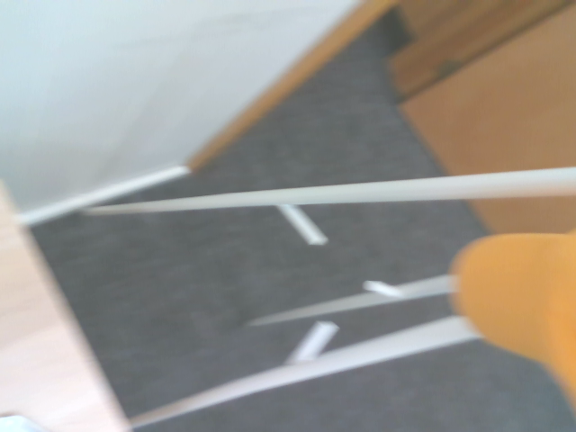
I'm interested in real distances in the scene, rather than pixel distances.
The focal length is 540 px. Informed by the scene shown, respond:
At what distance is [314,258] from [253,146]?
1.317 ft

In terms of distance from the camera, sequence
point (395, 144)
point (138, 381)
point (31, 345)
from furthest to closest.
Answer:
point (395, 144)
point (138, 381)
point (31, 345)

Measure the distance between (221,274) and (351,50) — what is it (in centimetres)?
96.4

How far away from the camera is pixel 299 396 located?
1.589 meters

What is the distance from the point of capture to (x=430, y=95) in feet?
5.993

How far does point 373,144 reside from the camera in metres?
1.927

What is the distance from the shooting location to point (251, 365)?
5.073ft

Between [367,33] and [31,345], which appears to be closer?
[31,345]

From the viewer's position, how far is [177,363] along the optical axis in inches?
57.36

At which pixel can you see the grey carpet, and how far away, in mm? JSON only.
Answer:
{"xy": [271, 288], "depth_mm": 1625}

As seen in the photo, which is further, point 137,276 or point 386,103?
point 386,103

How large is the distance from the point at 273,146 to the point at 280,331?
576mm

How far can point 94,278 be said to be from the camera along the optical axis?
4.624ft

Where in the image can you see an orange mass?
(522, 301)

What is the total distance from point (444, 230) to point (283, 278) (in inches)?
26.68

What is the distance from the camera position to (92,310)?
1389 mm

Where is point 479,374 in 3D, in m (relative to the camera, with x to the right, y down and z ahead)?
(0.659, 0.570, 1.911)

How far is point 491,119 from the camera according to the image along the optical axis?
1.662m

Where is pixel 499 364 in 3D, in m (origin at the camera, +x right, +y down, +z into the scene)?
(0.748, 0.547, 1.963)
